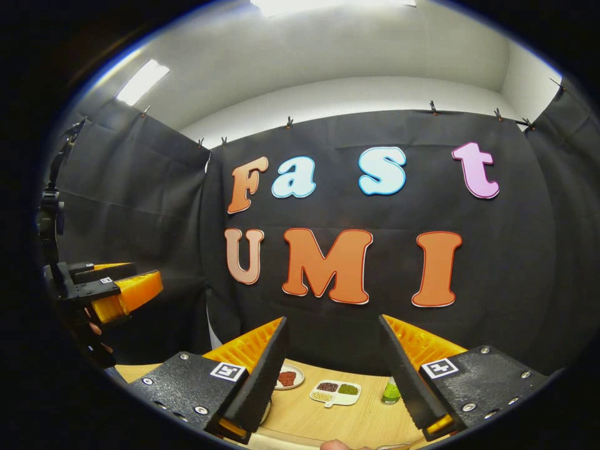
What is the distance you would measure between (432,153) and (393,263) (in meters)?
0.50

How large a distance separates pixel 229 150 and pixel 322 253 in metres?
0.86

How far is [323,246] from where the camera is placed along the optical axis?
0.74m

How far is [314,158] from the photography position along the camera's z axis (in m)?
0.83

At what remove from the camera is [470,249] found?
48.1 centimetres

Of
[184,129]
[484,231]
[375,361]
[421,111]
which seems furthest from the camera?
[184,129]

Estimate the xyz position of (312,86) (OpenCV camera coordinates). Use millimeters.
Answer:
(44, -1418, 1401)

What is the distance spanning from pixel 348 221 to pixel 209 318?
1.04 m

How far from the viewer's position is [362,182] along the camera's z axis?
711 millimetres

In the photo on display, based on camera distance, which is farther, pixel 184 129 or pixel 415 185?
pixel 184 129

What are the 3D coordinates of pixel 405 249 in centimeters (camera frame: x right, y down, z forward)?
(35.2, 9.4, 59.8)

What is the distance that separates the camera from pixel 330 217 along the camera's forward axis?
747 mm

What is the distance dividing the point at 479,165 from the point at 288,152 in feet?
2.72

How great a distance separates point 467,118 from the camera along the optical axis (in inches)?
20.51

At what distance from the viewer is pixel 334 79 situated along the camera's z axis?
1404mm

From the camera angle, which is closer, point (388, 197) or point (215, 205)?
point (388, 197)

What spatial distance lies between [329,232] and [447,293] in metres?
0.50

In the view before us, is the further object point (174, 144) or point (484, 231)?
point (174, 144)

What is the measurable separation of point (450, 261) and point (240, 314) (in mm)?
993

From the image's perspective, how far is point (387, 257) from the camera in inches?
24.55

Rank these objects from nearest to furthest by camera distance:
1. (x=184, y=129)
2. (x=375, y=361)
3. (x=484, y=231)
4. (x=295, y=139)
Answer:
(x=484, y=231) → (x=375, y=361) → (x=295, y=139) → (x=184, y=129)

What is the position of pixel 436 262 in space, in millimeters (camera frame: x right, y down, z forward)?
(446, 141, 538)

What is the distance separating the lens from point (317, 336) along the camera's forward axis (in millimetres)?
694
